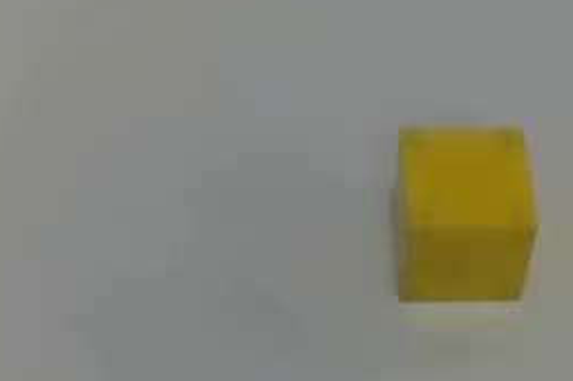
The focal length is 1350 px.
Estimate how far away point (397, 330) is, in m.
0.434
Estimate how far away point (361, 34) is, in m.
0.514
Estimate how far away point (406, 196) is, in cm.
41.6
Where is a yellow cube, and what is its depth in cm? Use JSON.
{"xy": [466, 216], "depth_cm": 41.1}
